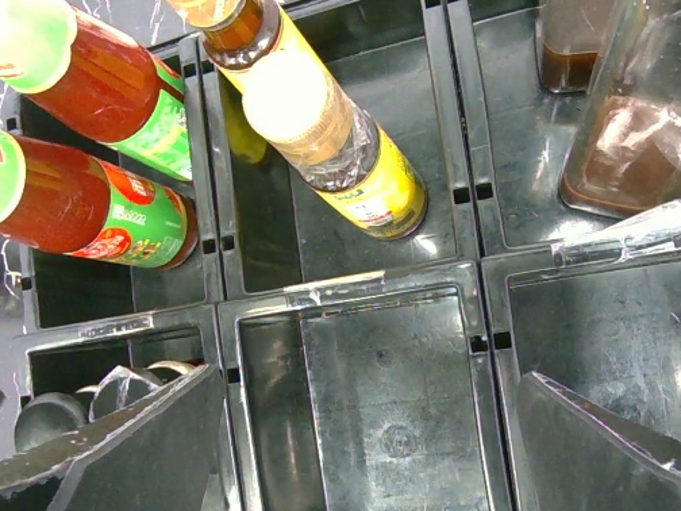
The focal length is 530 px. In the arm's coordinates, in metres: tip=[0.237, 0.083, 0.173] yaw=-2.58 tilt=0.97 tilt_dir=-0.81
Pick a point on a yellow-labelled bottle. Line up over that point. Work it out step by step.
Yellow-labelled bottle: pixel (342, 153)
Spot straight below the gripper: (442, 371)
Gap right in the image ≈ -0.017 m
Gap up in the image ≈ 0.080 m
Image right, in the arm's axes = (cos(yaw), sin(yaw)) = (cos(-2.58), sin(-2.58)) = (-0.846, -0.533)
Image up, in the arm's axes = (-sin(yaw), cos(yaw)) = (0.533, -0.846)
Move = gap right × image right + gap up × image up = -0.017 × (-0.846, -0.533) + 0.080 × (0.533, -0.846) = (0.057, -0.059) m
New position = tip + move = (0.237, 0.083) + (0.057, -0.059) = (0.294, 0.024) m
Distance to move = √(0.057² + (-0.059)²) = 0.082 m
Already lined up (within 0.02 m)? 0.082 ≥ 0.02, so no
